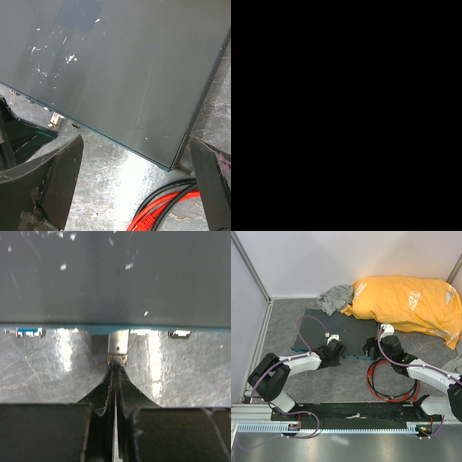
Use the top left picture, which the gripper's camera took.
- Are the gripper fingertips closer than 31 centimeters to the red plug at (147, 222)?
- yes
